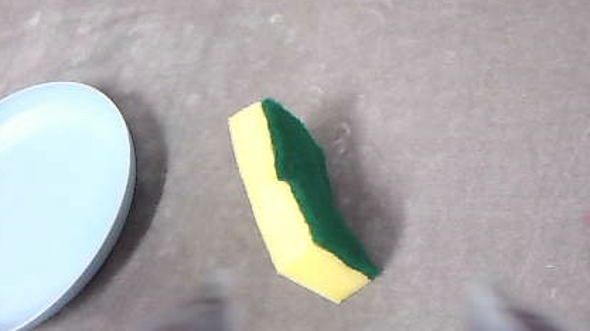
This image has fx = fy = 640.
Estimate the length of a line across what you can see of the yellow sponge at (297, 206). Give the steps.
Actual size ~ 11.7 cm
Opposite edges: (250, 107), (342, 300)
Size in pixels = sqrt((342 - 250)**2 + (300 - 107)**2) = 214 px
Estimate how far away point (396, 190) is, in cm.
37.5
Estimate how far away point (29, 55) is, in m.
0.552
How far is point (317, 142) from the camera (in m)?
0.409
